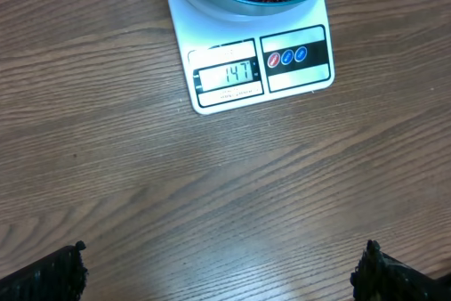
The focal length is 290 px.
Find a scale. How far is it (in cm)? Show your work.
Location: (257, 59)
Endpoints: (182, 58), (328, 26)
Size in the image = sqrt((328 - 182)^2 + (58 - 26)^2) = 149 px
Real size ≈ 15.3 cm
Distance = focal length * real size / size in the image = 290 * 15.3 / 149 = 29.8 cm
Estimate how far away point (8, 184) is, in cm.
29.6
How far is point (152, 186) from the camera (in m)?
0.311
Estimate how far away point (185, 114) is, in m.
0.307
